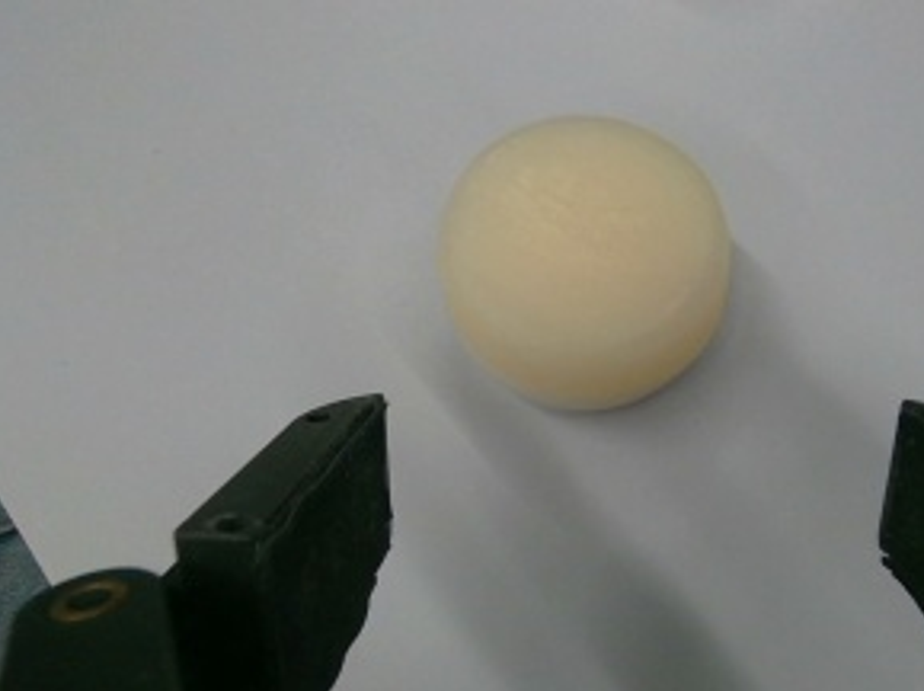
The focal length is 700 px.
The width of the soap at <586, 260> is 6.5 cm.
